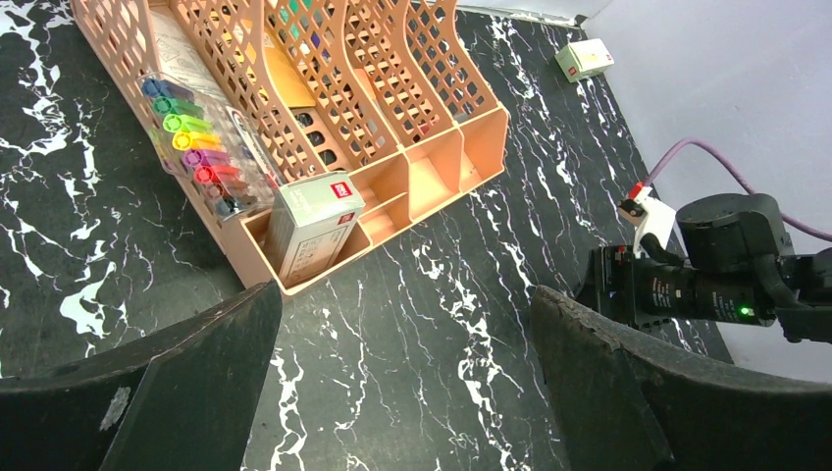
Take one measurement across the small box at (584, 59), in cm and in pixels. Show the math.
Physical size ≈ 6.4 cm
Edge pixels: (574, 42), (593, 74)
Size in the image = sqrt((593 - 574)^2 + (74 - 42)^2) = 37 px
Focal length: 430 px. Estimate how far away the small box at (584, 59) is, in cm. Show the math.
Depth = focal length * physical size / size in the image = 430 * 6.4 / 37 = 74.4 cm
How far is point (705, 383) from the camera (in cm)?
6.2
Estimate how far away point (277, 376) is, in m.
0.36
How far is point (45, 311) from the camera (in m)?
0.30
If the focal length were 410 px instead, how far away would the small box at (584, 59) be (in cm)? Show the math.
Depth = focal length * physical size / size in the image = 410 * 6.4 / 37 = 70.9 cm
